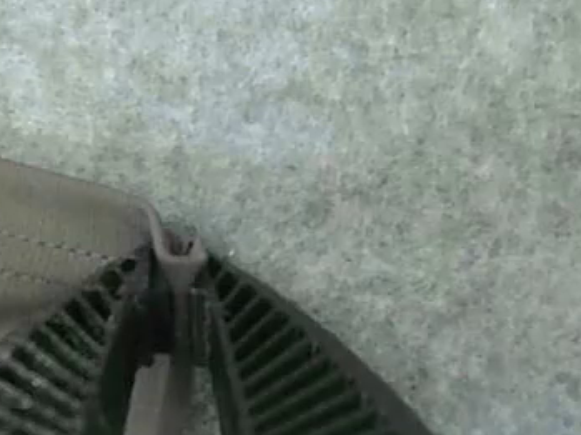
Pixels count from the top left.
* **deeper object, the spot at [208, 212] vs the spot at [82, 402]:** spot at [208, 212]
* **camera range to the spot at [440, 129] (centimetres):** 13.2
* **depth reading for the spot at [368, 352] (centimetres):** 13.7
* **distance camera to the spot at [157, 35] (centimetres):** 13.0
